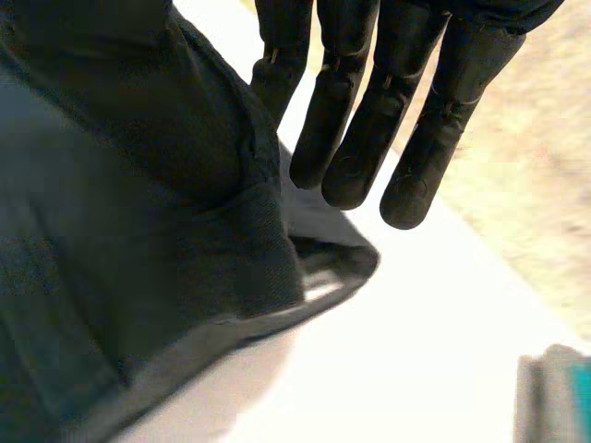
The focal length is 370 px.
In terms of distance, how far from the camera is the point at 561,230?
53.4cm

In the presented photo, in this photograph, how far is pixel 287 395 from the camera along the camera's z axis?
19.2 cm

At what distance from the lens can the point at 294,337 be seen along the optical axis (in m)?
0.222

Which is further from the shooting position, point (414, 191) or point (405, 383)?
point (405, 383)

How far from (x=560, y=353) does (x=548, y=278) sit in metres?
0.257

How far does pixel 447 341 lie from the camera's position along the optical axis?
0.315 m

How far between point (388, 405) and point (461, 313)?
0.593ft

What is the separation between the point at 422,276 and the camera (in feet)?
1.234

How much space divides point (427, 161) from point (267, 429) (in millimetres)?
145

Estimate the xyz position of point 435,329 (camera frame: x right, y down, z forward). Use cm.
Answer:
(12.5, 9.8, 31.8)

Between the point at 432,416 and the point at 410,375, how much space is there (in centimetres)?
2.9

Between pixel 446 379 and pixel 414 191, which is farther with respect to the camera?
pixel 446 379

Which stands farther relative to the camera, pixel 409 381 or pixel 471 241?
pixel 471 241

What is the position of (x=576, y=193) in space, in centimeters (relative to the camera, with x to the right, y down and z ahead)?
(40.7, -3.6, 51.6)

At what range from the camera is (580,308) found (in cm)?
53.8

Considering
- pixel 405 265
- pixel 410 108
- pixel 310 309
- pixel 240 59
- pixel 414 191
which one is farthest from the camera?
pixel 410 108

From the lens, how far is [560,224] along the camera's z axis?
0.533 m

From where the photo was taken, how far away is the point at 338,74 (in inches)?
5.01

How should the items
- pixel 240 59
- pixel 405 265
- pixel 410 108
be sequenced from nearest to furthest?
pixel 405 265, pixel 240 59, pixel 410 108

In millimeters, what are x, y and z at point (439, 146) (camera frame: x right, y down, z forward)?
(45, -22, 112)

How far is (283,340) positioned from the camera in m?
0.216

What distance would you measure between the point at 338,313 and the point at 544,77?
19.37 inches

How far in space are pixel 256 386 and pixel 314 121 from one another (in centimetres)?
13.6
